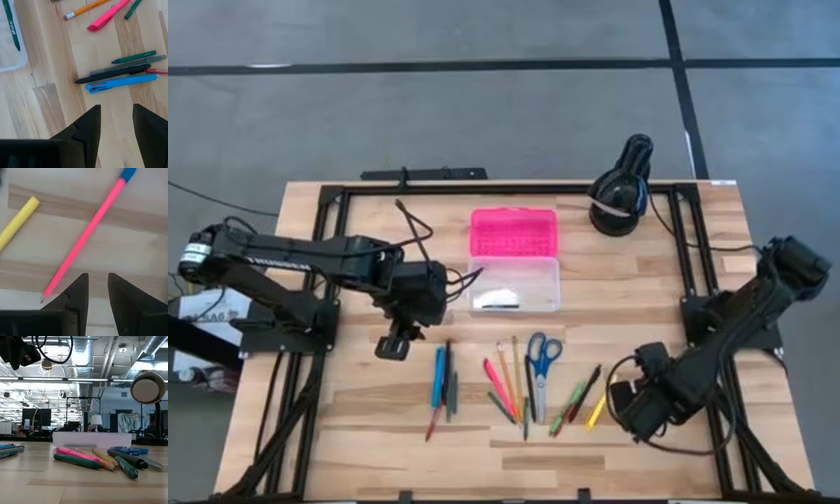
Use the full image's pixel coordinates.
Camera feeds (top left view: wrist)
1. Figure out whether the green pen at (10, 23) lies left or right of the hand.
left
2. vertical gripper-frame offset to the green pen at (10, 23)? I need it in millimetres. Number only. Use signs: + is up.
67
